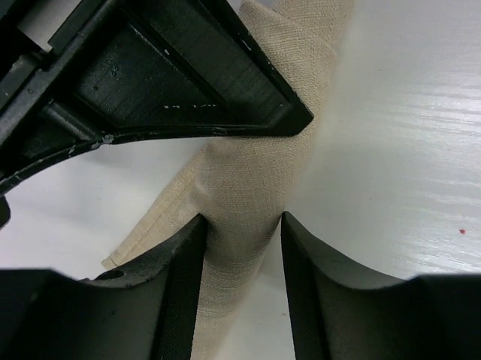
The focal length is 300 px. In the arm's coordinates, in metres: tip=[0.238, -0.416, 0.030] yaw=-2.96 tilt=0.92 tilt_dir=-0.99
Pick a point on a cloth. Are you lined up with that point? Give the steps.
Cloth: at (237, 181)
Spot straight below the gripper: (241, 218)
Gap right in the image ~ 0.002 m
Gap up in the image ~ 0.019 m
Image right, in the arm's axes = (cos(yaw), sin(yaw)) = (cos(-2.96), sin(-2.96)) = (-0.984, -0.181)
Image up, in the arm's axes = (-sin(yaw), cos(yaw)) = (0.181, -0.984)
Move = gap right * image right + gap up * image up = 0.002 * (-0.984, -0.181) + 0.019 * (0.181, -0.984) = (0.001, -0.019) m
Goal = tip + move = (0.238, -0.416) + (0.001, -0.019) = (0.239, -0.435) m
Length of the move = sqrt(0.001**2 + (-0.019)**2) = 0.019 m
Lined up (within 0.02 m)? 0.019 < 0.02, so yes
